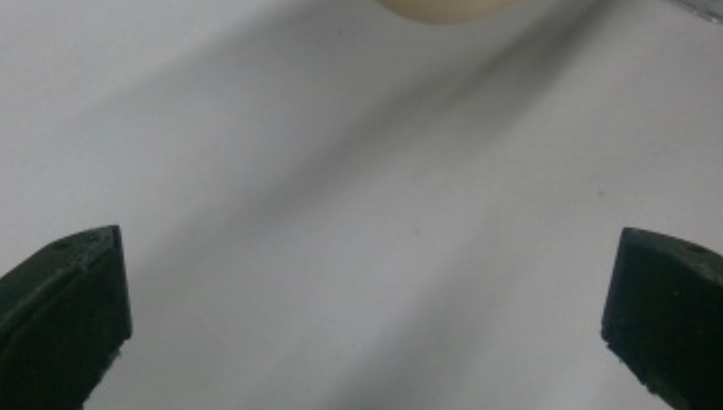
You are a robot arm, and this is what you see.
Along the viewing direction, how far away is the point at column 203, row 323?
1: 14.8 cm
2: 62.7 cm
3: 30.4 cm
1
Which is nearer in depth, the point at column 230, row 404 or the point at column 255, row 271?
1: the point at column 255, row 271
2: the point at column 230, row 404
2
what depth is the point at column 68, row 280 at
1: 13.6 cm
2: 6.9 cm
2
Where along the depth axis is the point at column 604, row 282, counting from the camera?
1: 17.1 cm
2: 97.7 cm
3: 30.6 cm
4: 54.7 cm
1
